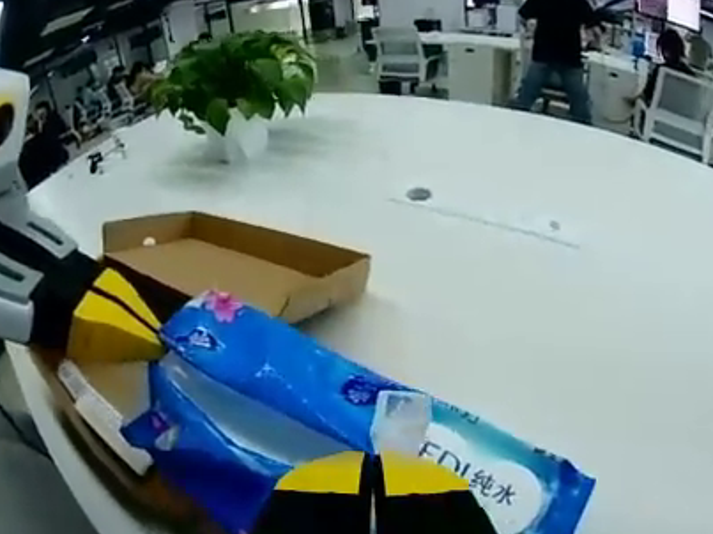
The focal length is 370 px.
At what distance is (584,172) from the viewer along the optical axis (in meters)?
0.601

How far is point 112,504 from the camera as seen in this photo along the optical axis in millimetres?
233

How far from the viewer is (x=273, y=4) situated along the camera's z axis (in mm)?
5122

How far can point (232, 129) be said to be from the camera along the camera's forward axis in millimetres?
741

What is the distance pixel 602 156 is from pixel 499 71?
2.610 metres

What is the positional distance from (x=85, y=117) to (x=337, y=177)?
635.8 centimetres

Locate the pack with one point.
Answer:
[335,409]

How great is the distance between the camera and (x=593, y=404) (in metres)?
0.264

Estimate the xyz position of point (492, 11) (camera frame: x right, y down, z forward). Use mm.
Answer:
(1934, -3802, 4263)

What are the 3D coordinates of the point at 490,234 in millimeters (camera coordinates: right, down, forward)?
(179, -45, 473)

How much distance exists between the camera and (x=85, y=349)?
127mm

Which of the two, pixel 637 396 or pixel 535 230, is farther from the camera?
pixel 535 230

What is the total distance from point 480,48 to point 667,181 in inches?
101.67

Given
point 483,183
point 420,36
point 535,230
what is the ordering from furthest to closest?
point 420,36
point 483,183
point 535,230

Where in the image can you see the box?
(237,260)

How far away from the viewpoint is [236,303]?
0.176 metres

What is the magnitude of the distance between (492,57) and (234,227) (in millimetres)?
2957

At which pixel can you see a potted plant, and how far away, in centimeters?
(237,75), 64.6 centimeters

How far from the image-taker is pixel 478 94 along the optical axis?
2810 millimetres

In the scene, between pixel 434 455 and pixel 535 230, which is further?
pixel 535 230
